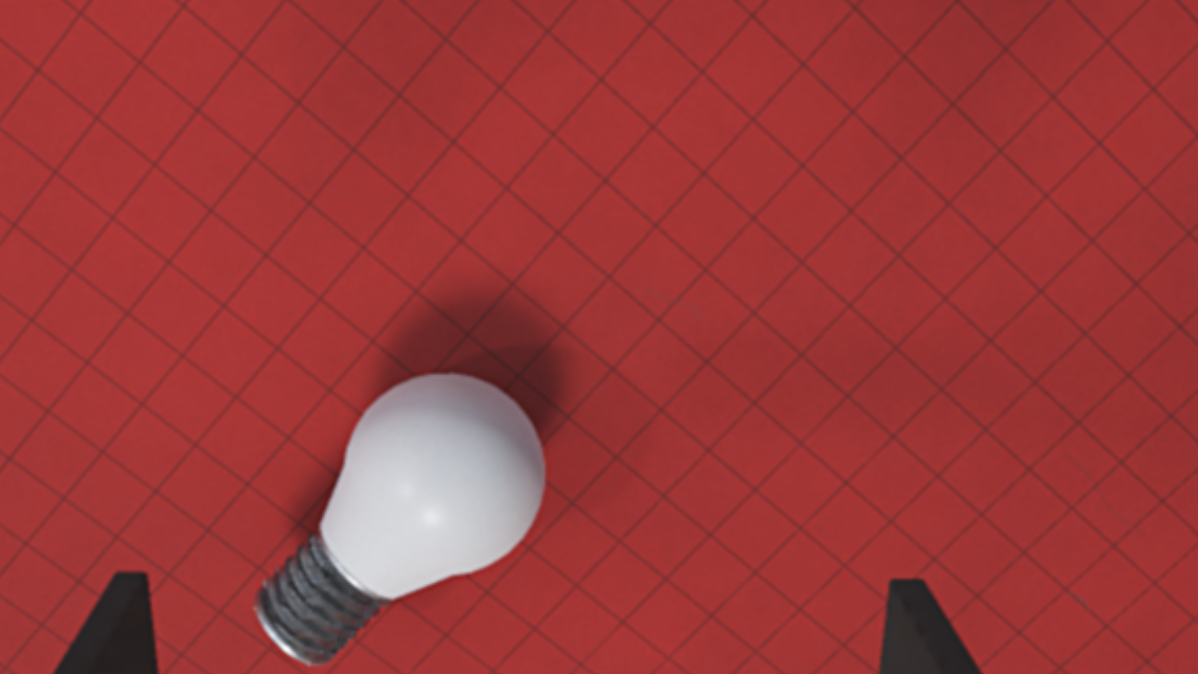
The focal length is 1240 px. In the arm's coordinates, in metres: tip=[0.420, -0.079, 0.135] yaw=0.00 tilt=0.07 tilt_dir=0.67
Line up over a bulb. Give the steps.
Bulb: pixel (408, 510)
Spot straight below the gripper: (494, 447)
Error right in the image: about -0.010 m
Error up in the image: about -0.007 m
Image right, in the arm's axes = (cos(yaw), sin(yaw)) = (cos(0.00), sin(0.00)) = (1.000, 0.000)
Image up, in the arm's axes = (-sin(yaw), cos(yaw)) = (0.000, 1.000)
Move = error right * image right + error up * image up = -0.010 * (1.000, 0.000) + (-0.007) * (0.000, 1.000) = (-0.010, -0.007) m
Target = tip + move = (0.420, -0.079) + (-0.010, -0.007) = (0.410, -0.086) m
Distance to move = sqrt((-0.010)^2 + (-0.007)^2) = 0.012 m
Lined up already (within 0.02 m)? 0.012 < 0.02, so yes
